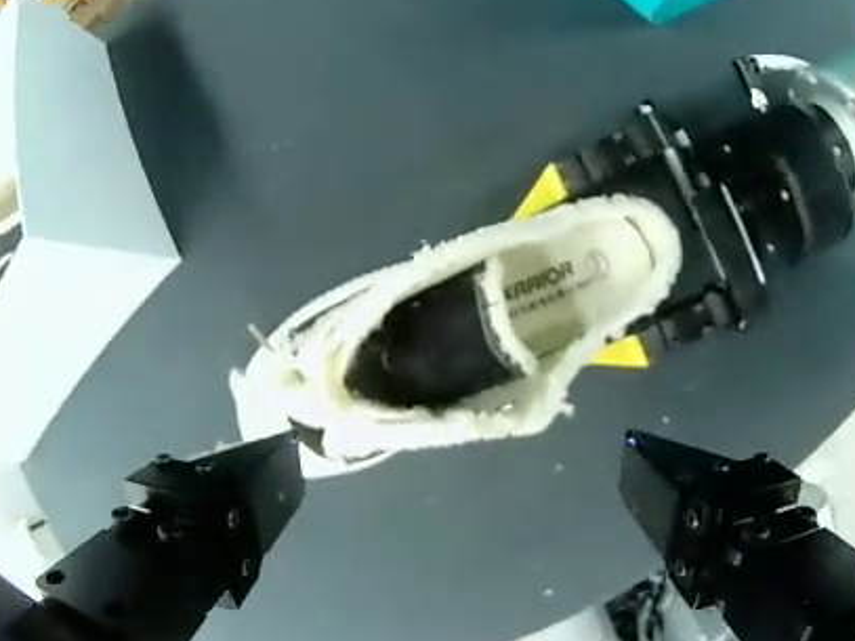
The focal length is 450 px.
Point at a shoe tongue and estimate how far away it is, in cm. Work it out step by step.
Location: (444, 345)
Edge pixels: (347, 384), (508, 317)
Span in pixels = √((508 - 347)² + (384 - 317)²) = 174 px
Physical span ≈ 7.6 cm
Distance = focal length · physical span / span in pixels = 450 · 7.6 / 174 = 19.7 cm
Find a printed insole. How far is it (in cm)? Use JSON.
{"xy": [566, 284], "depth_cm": 24.0}
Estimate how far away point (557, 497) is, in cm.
25.7
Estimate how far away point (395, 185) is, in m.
0.273
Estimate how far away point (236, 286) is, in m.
0.278
